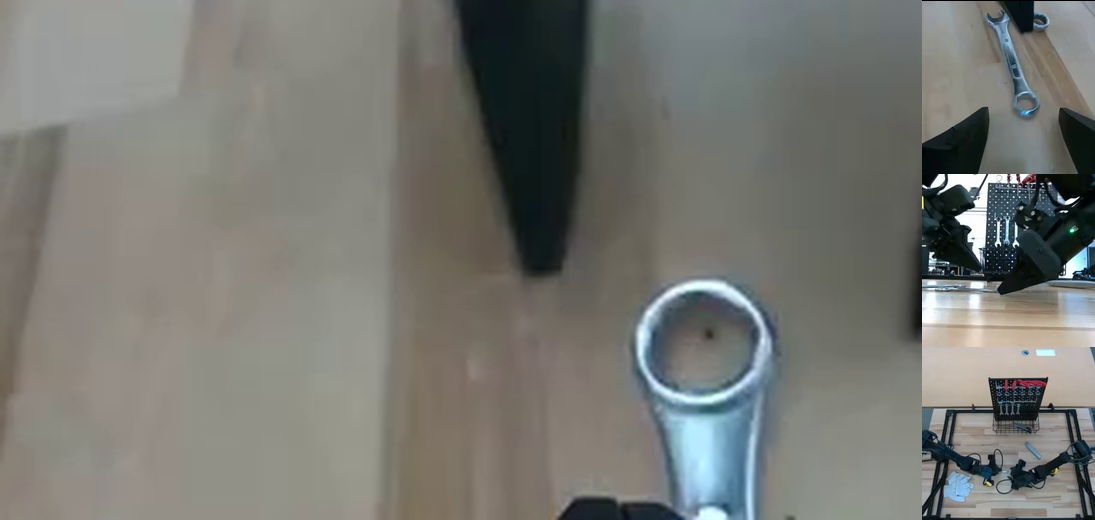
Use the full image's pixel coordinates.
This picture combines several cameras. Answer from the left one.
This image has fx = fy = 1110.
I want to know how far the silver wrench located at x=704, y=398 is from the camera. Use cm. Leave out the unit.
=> 15.3
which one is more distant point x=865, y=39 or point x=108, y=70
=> point x=108, y=70
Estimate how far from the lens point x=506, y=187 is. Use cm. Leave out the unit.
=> 16.1
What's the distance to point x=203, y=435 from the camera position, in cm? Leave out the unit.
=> 17.8
